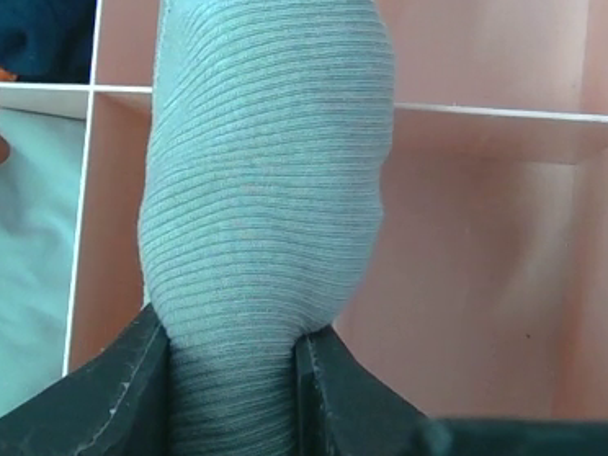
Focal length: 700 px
Quick one: depth of the surface at x=182, y=218?
0.114 m
Quick one: depth of the surface at x=61, y=281?
0.188 m
Quick one: depth of the surface at x=296, y=151?
0.113 m
Quick one: depth of the surface at x=293, y=97?
0.113 m
Quick one: depth of the surface at x=512, y=59?
0.211 m
Quick one: depth of the surface at x=563, y=12?
0.209 m
Could you estimate how far the surface at x=512, y=381 is from the camera?
0.208 m
